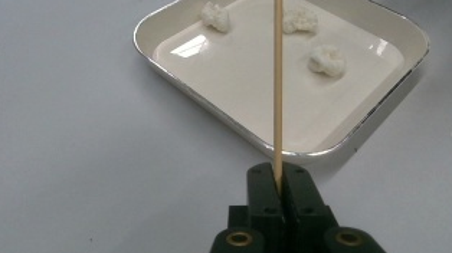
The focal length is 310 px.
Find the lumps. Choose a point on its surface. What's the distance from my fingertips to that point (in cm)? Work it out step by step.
Where the fingertips would meet: at (268, 191), depth ~ 11.4 cm
Lumps: at (327, 59), depth ~ 19.4 cm
Forward = object depth - fingertip depth = 19.4 - 11.4 = 8.0 cm
Right of the fingertips ~ 4.3 cm
Down from the fingertips ~ -7.7 cm
Total distance = sqrt(forward**2 + right**2 + down**2) = sqrt(8.0**2 + 4.3**2 + (-7.7)**2) = 11.9 cm
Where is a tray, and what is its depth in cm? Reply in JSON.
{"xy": [239, 128], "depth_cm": 15.9}
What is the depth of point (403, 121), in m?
0.187
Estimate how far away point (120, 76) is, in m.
0.199
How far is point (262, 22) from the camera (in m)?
0.231
